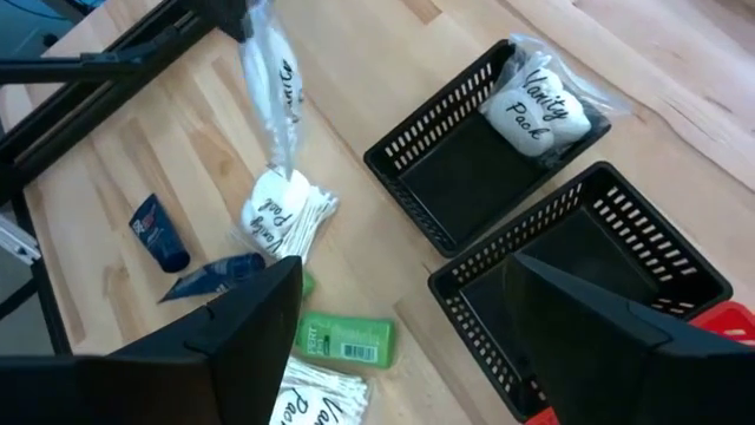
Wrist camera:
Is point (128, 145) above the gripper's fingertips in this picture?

yes

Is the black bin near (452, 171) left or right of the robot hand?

right

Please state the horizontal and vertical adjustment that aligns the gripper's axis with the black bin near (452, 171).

5.9 centimeters to the right, then 3.4 centimeters down

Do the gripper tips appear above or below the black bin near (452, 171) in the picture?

below

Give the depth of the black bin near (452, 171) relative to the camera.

34.9 centimeters

